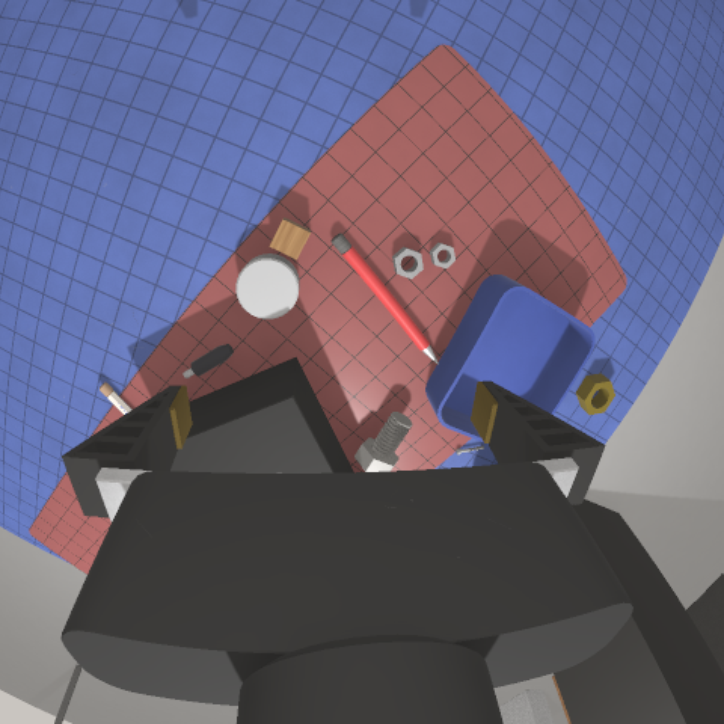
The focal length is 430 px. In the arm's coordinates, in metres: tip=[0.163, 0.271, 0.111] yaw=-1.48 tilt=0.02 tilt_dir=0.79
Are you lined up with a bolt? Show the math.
Bolt: at (383, 445)
Where the gripper would land: (323, 295)
Offset right in the image ≈ 0.048 m
Offset up in the image ≈ -0.115 m
Image right, in the arm's axes = (cos(yaw), sin(yaw)) = (cos(-1.48), sin(-1.48)) = (0.091, -0.996)
Image up, in the arm's axes = (-sin(yaw), cos(yaw)) = (0.996, 0.091)
Move = offset right × image right + offset up × image up = 0.048 × (0.091, -0.996) + (-0.115) × (0.996, 0.091) = (-0.110, -0.058) m
New position = tip + move = (0.163, 0.271) + (-0.110, -0.058) = (0.053, 0.213) m
Length of the move = √((-0.110)² + (-0.058)²) = 0.124 m
Lined up (within 0.02 m)? 0.124 ≥ 0.02, so no
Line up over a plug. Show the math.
Plug: at (210, 361)
Where the gripper would land: (323, 295)
Offset right in the image ≈ -0.084 m
Offset up in the image ≈ -0.046 m
Image right, in the arm's axes = (cos(yaw), sin(yaw)) = (cos(-1.48), sin(-1.48)) = (0.091, -0.996)
Image up, in the arm's axes = (-sin(yaw), cos(yaw)) = (0.996, 0.091)
Move = offset right × image right + offset up × image up = -0.084 × (0.091, -0.996) + (-0.046) × (0.996, 0.091) = (-0.053, 0.079) m
New position = tip + move = (0.163, 0.271) + (-0.053, 0.079) = (0.110, 0.350) m
Length of the move = √((-0.053)² + 0.079²) = 0.095 m
Lined up before moving (within 0.02 m)? 0.095 ≥ 0.02, so no
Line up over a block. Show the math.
Block: at (290, 239)
Where the gripper would land: (323, 295)
Offset right in the image ≈ -0.022 m
Offset up in the image ≈ 0.044 m
Image right, in the arm's axes = (cos(yaw), sin(yaw)) = (cos(-1.48), sin(-1.48)) = (0.091, -0.996)
Image up, in the arm's axes = (-sin(yaw), cos(yaw)) = (0.996, 0.091)
Move = offset right × image right + offset up × image up = -0.022 × (0.091, -0.996) + 0.044 × (0.996, 0.091) = (0.042, 0.026) m
New position = tip + move = (0.163, 0.271) + (0.042, 0.026) = (0.205, 0.297) m
Length of the move = √(0.042² + 0.026²) = 0.049 m
Lined up before moving (within 0.02 m)? 0.049 ≥ 0.02, so no
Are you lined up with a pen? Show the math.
Pen: at (383, 294)
Where the gripper would land: (323, 295)
Offset right in the image ≈ 0.042 m
Offset up in the image ≈ 0.003 m
Image right, in the arm's axes = (cos(yaw), sin(yaw)) = (cos(-1.48), sin(-1.48)) = (0.091, -0.996)
Image up, in the arm's axes = (-sin(yaw), cos(yaw)) = (0.996, 0.091)
Move = offset right × image right + offset up × image up = 0.042 × (0.091, -0.996) + 0.003 × (0.996, 0.091) = (0.007, -0.042) m
New position = tip + move = (0.163, 0.271) + (0.007, -0.042) = (0.170, 0.229) m
Length of the move = √(0.007² + (-0.042)²) = 0.043 m
Lined up (within 0.02 m)? 0.043 ≥ 0.02, so no
